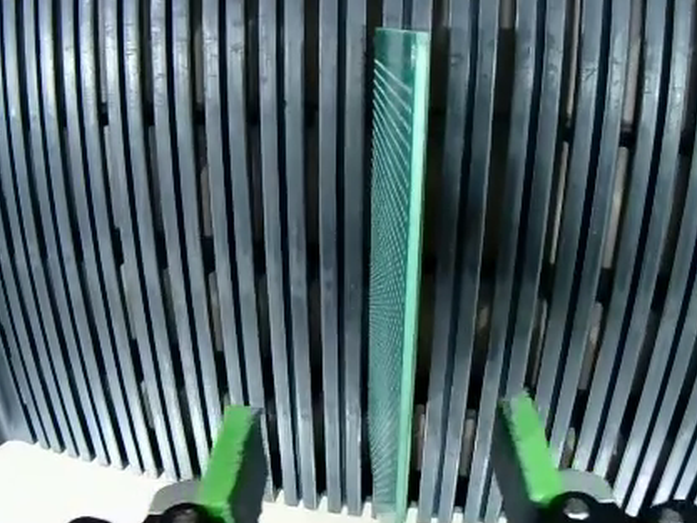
What's the depth of the rack @ (x=654, y=239) in this frame?
Answer: 0.141 metres
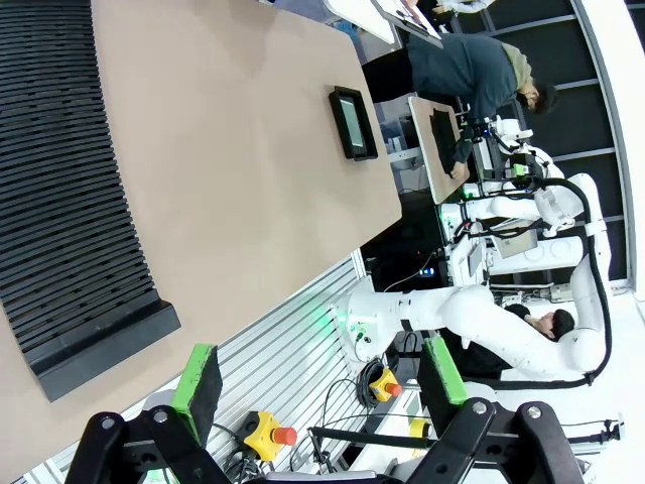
What's the depth of the PCB @ (x=354, y=121) in this frame?
Answer: 0.892 metres
